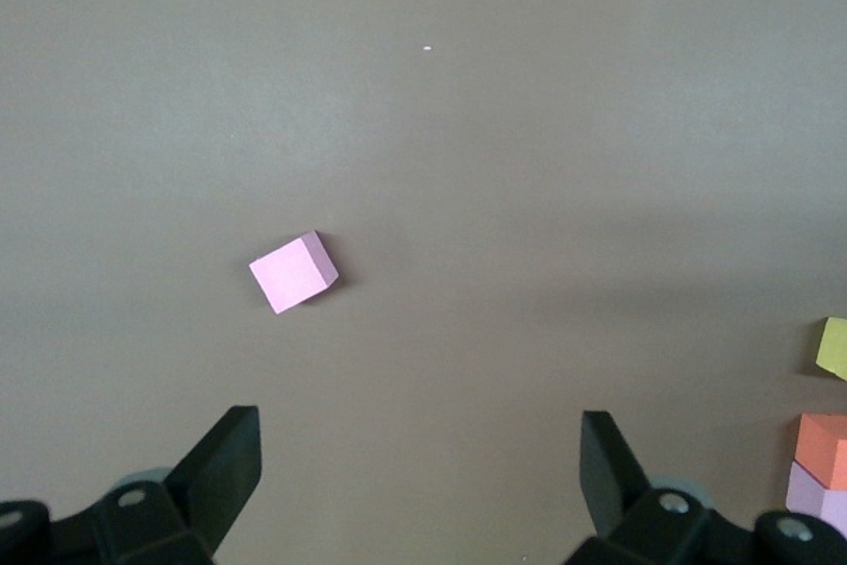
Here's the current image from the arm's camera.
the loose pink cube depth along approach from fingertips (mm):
397
